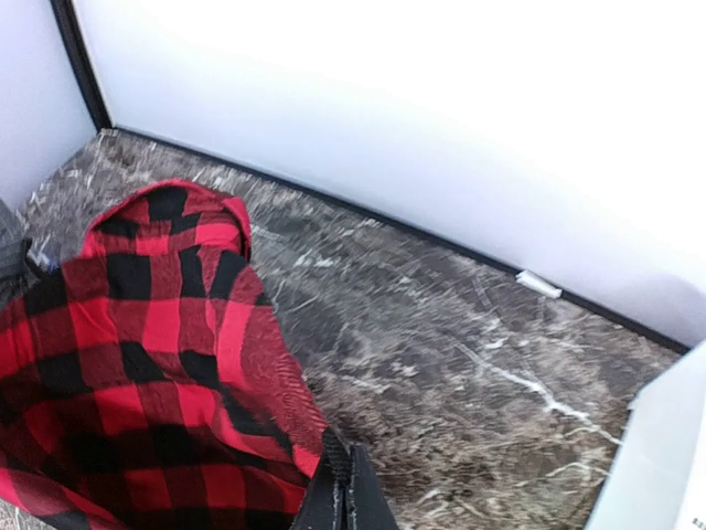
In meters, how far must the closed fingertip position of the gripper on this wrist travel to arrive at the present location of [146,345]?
0.238

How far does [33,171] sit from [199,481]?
24.77 inches

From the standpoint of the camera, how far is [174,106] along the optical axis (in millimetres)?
521

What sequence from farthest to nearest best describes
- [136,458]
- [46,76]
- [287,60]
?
[46,76]
[287,60]
[136,458]

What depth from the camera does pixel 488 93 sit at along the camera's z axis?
32.6cm

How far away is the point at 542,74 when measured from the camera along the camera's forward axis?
286 mm

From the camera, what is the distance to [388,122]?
403mm

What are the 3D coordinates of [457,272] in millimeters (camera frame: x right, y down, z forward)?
(139, 8, 448)

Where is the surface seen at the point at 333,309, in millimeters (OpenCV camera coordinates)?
(-10, 48, 409)

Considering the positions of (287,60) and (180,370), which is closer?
(180,370)

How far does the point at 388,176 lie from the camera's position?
0.461 m

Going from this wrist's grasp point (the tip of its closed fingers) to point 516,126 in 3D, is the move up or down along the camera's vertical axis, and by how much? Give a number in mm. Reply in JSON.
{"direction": "up", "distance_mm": 193}

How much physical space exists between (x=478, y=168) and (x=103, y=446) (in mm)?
460

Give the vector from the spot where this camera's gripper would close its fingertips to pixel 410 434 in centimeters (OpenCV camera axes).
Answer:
(6.5, 11.1, 24.3)

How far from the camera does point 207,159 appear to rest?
0.539 meters

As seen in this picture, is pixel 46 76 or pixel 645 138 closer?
pixel 645 138

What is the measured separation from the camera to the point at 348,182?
500mm

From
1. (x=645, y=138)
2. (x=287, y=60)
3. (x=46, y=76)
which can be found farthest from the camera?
(x=46, y=76)

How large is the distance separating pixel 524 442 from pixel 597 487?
0.369ft

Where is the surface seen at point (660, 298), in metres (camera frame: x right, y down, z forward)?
(0.436, 0.045, 0.392)

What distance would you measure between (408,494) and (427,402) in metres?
0.094

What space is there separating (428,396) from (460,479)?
0.091 metres

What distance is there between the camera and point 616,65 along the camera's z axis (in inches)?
9.52

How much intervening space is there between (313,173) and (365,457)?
46.8 centimetres

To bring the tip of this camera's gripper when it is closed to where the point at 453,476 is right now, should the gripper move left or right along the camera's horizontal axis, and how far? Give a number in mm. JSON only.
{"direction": "right", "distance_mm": 105}

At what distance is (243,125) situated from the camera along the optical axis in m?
0.497

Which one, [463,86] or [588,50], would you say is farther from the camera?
[463,86]
